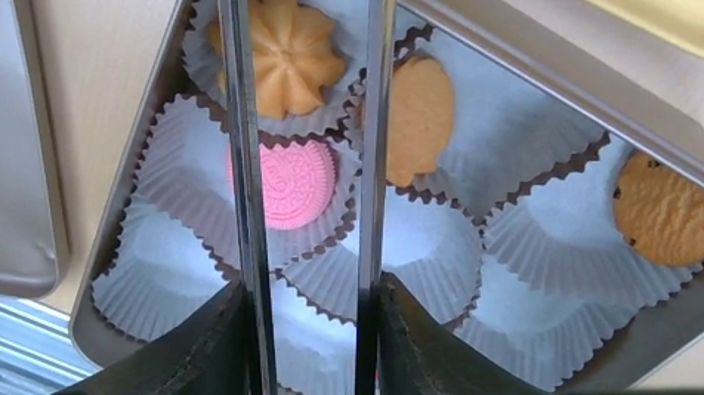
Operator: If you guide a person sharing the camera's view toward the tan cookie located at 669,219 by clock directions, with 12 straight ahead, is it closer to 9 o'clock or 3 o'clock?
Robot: 3 o'clock
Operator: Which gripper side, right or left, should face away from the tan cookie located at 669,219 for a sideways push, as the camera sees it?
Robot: left
